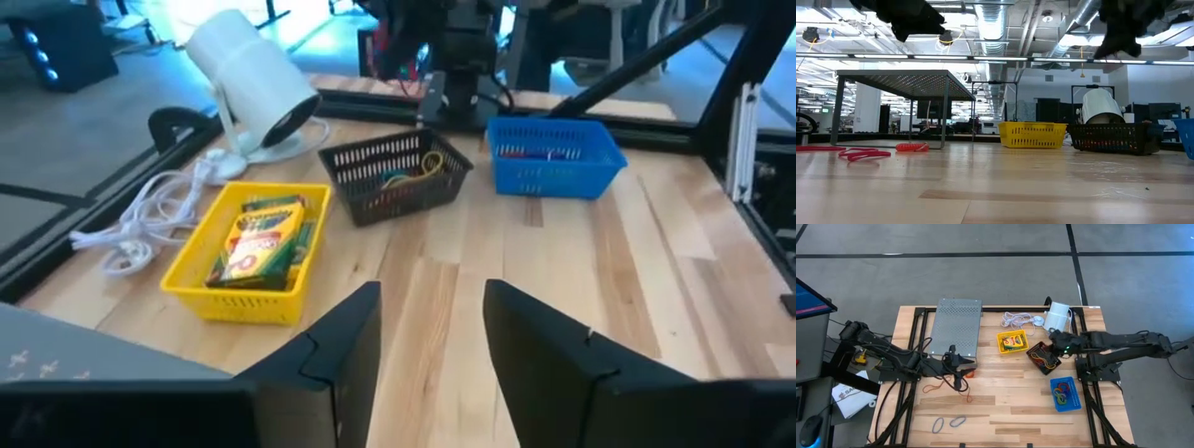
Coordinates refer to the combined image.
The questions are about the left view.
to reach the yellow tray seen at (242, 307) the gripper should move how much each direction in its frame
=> 142 mm to the left, then 119 mm down, then 193 mm forward
